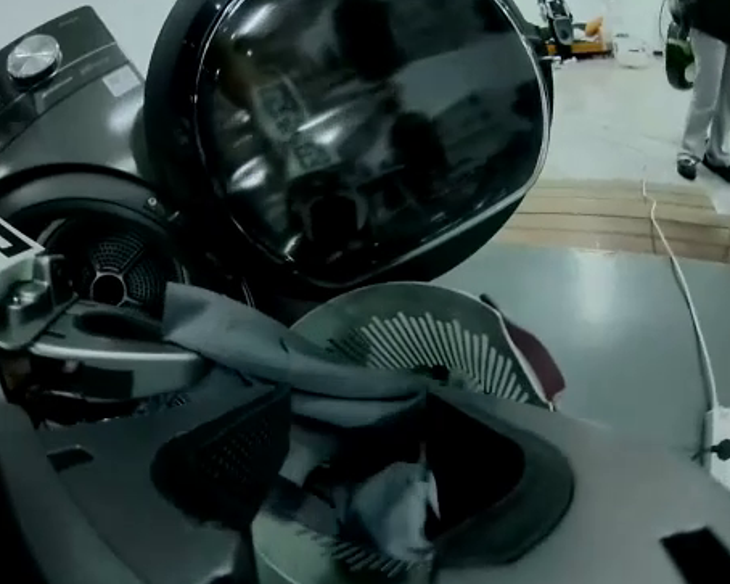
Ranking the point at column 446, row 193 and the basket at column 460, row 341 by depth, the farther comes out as the basket at column 460, row 341.
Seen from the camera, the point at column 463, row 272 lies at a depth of 62.4 cm.
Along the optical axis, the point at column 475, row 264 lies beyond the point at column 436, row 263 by 29.0 cm.
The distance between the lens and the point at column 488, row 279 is 57.9 cm.
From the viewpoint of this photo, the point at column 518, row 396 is 23.6 cm away.
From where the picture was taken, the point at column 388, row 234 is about 25.4 cm away.
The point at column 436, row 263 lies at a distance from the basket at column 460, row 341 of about 11.5 cm.
